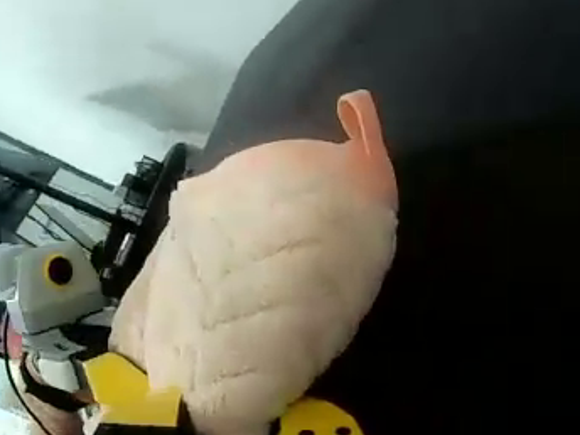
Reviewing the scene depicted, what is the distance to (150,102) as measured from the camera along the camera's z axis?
1.166 meters

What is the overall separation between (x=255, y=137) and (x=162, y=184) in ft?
3.281

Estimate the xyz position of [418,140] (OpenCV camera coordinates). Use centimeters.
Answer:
(7.6, -4.4, 19.5)

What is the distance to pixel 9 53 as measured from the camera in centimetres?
95.5

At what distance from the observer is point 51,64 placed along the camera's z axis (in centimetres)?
101.9

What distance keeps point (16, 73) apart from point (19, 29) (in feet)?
1.241

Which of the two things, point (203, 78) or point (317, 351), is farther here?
point (203, 78)

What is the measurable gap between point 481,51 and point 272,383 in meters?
0.200

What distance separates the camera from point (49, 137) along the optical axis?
1.740 m

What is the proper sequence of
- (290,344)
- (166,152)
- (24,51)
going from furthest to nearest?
(166,152)
(24,51)
(290,344)

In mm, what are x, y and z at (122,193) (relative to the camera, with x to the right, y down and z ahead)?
(-698, -107, 1369)

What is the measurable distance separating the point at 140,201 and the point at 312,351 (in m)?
1.422

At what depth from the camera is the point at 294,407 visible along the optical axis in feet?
0.310

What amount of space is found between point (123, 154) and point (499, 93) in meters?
1.871

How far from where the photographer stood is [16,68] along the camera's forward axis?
106.0cm

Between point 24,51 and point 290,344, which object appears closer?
point 290,344

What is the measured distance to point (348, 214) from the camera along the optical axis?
0.339ft

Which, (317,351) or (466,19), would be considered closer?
(317,351)

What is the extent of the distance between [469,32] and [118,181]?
239.2 centimetres

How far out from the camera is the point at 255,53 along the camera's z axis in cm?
79.0

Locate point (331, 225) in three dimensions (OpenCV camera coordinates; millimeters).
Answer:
(12, 2, 101)

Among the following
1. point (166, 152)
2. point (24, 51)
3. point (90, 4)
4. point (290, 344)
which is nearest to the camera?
point (290, 344)

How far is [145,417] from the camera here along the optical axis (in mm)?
79
